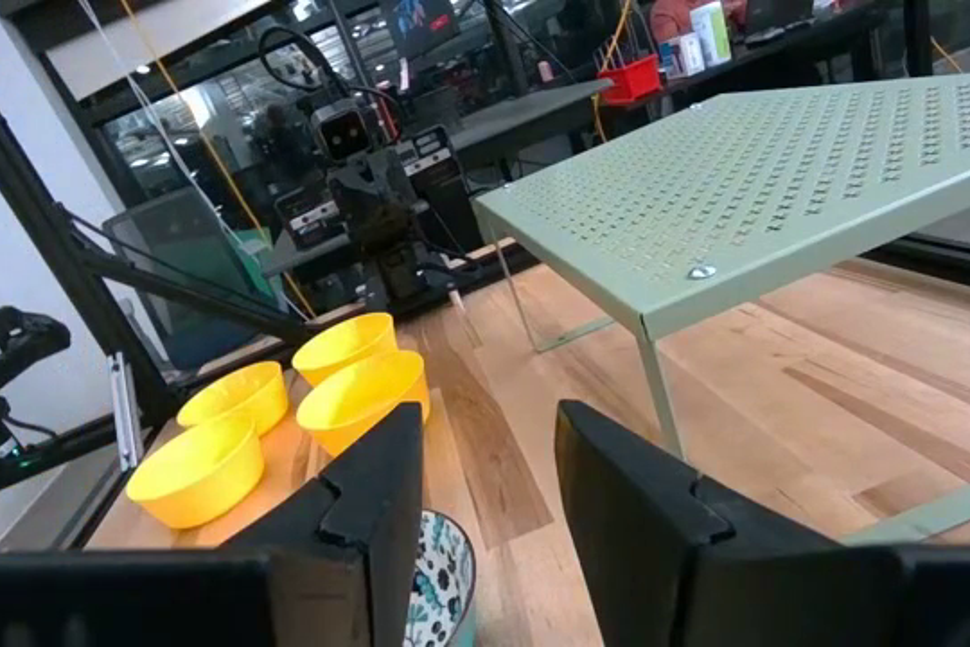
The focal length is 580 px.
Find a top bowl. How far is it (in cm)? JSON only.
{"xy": [343, 335], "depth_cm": 66.8}
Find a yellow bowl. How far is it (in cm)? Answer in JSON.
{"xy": [379, 383], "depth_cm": 54.7}
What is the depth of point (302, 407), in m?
0.521
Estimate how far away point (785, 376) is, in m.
0.377
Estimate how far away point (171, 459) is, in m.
0.548
